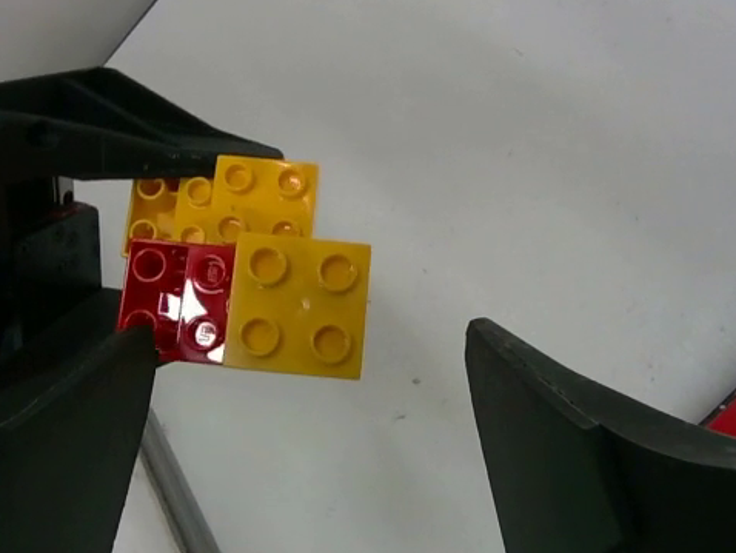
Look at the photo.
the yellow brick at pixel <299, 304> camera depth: 14.7 centimetres
